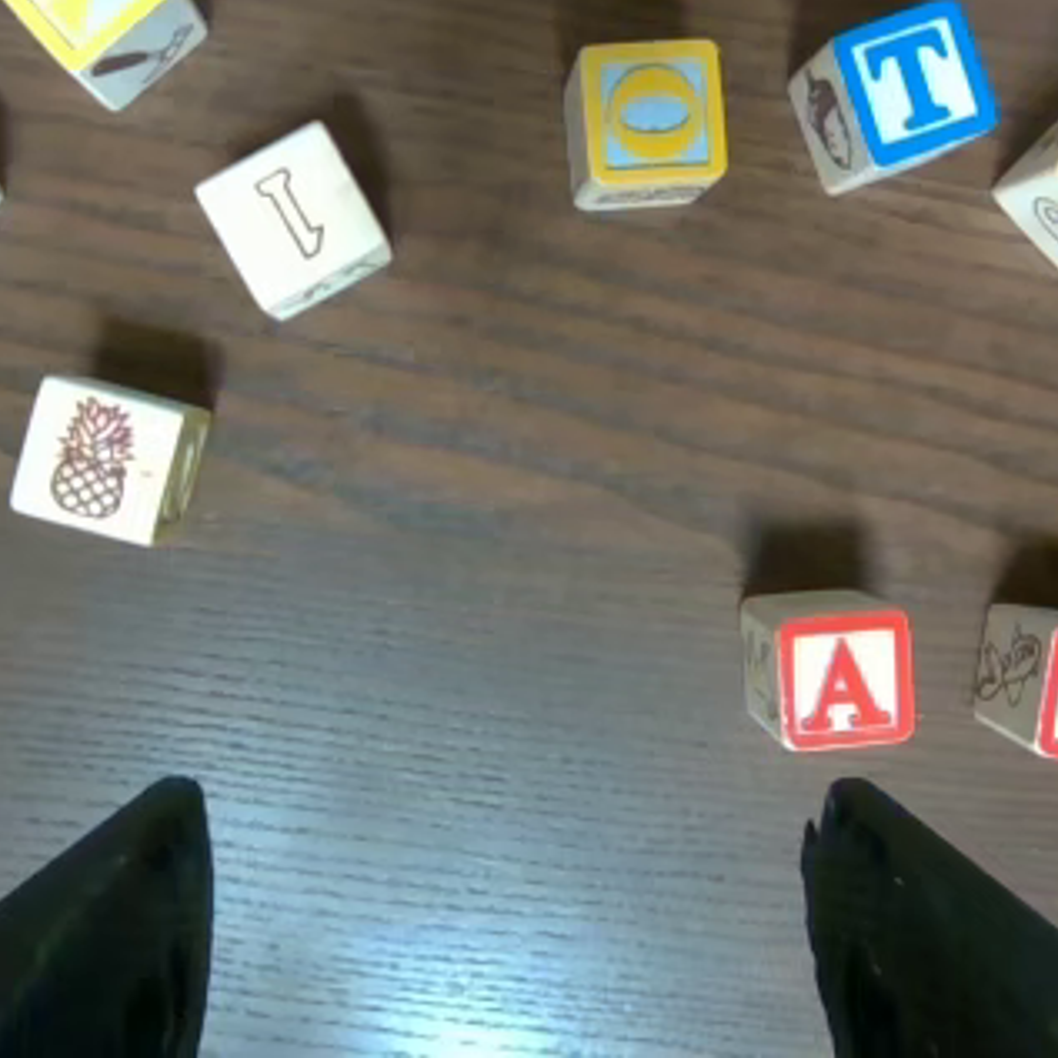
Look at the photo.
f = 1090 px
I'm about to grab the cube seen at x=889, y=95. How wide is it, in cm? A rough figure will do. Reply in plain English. The cube seen at x=889, y=95 has a width of 4 cm.
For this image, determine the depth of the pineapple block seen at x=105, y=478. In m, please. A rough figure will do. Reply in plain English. The camera sees the pineapple block seen at x=105, y=478 at a depth of 0.23 m.
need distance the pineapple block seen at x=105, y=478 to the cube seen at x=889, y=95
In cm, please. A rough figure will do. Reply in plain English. The Euclidean distance from the pineapple block seen at x=105, y=478 to the cube seen at x=889, y=95 measures 18 cm.
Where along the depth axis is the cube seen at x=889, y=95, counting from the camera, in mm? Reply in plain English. The camera is separated from the cube seen at x=889, y=95 by 231 mm.
